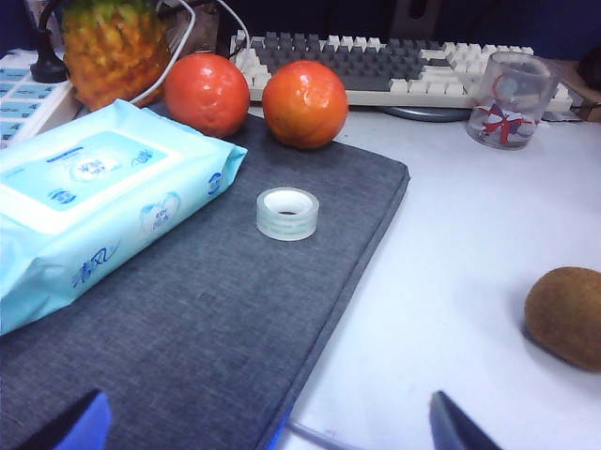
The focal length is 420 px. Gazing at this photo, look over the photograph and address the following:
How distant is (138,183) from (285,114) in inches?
5.76

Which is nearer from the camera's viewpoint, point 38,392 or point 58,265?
point 38,392

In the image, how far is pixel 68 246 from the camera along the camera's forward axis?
0.229m

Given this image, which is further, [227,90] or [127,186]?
[227,90]

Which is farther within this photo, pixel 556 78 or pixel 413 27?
pixel 413 27

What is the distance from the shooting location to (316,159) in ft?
1.299

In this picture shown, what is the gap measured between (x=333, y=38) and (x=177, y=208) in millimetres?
401

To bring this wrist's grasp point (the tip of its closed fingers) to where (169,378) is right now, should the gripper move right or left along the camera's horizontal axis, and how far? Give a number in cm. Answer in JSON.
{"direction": "left", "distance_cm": 6.1}

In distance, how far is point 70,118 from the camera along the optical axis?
44.2 centimetres

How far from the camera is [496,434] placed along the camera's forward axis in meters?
0.235

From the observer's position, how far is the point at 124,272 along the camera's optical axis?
267 millimetres

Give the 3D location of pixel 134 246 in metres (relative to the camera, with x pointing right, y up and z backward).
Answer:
(-0.108, -0.012, -0.266)

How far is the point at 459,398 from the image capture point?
24.9 centimetres

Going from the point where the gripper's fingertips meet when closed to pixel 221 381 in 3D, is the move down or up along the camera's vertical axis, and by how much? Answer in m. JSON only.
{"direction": "down", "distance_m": 0.041}

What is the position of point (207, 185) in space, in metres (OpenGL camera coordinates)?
(-0.074, 0.030, -0.311)

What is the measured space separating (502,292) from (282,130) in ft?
0.737

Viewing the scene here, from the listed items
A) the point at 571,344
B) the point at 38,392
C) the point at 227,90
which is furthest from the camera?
the point at 227,90

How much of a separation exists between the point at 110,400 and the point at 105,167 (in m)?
0.151

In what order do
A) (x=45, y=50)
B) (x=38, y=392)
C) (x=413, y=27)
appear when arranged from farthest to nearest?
(x=413, y=27), (x=45, y=50), (x=38, y=392)

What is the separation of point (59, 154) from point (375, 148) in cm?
30.6

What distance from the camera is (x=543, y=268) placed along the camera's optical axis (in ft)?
1.128

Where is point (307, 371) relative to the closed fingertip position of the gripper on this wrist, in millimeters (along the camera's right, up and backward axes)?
(9, -41, -137)

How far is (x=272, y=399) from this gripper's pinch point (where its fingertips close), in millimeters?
129

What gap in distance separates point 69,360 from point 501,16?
0.710 metres

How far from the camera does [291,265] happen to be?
11.30 inches

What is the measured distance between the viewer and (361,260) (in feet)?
0.992

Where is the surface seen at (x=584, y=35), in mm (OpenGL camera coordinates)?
(440, 305, -679)
